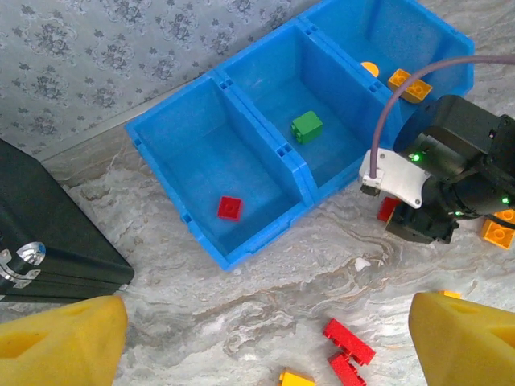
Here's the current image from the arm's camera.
how far left or right do the fingers have to go to be in line with the red lego at (229,209)
Left by 5.3 cm.
how much further forward from the fingertips to the black case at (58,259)
18.0 cm.
Sideways adjustment for the black case?
Left by 20.5 cm.
Need the left-right offset of the green brick wrt the fingertips.
Right by 6.5 cm.
How far does the arm still need to advance before the fingertips are even with the red lego at (229,209)?
35.0 cm.
